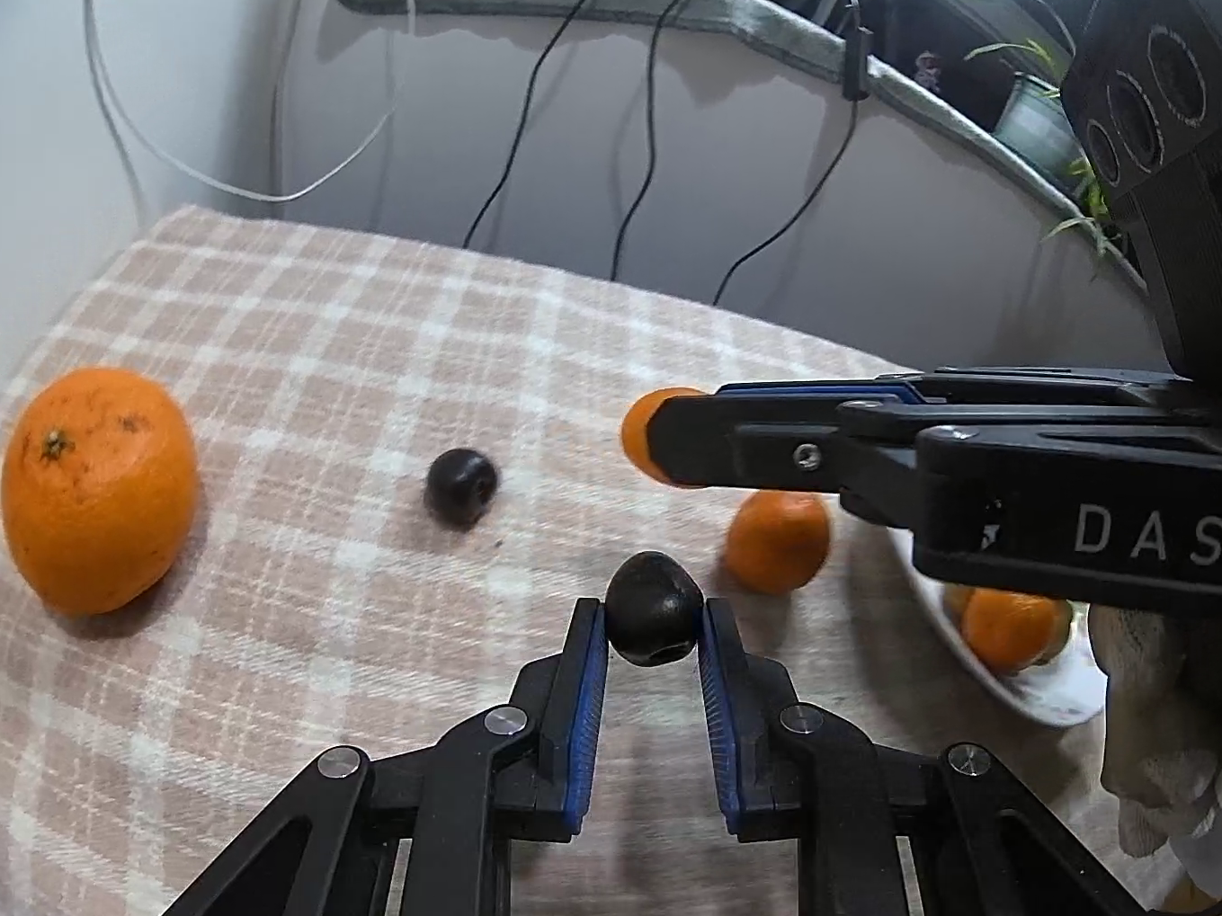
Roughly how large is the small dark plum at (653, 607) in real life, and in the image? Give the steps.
Physical size ≈ 2.6 cm
Opposite edges: (653, 551), (653, 666)
Apparent size = 666 - 551 = 115 px
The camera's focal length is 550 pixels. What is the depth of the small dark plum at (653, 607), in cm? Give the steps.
Depth = focal length · physical size / apparent size = 550 · 2.6 / 115 = 12.4 cm
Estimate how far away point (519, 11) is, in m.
0.29
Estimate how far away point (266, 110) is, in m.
0.30
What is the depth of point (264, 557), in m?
0.13
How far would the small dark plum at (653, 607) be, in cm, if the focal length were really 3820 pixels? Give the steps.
Depth = focal length · physical size / apparent size = 3820 · 2.6 / 115 = 86.4 cm
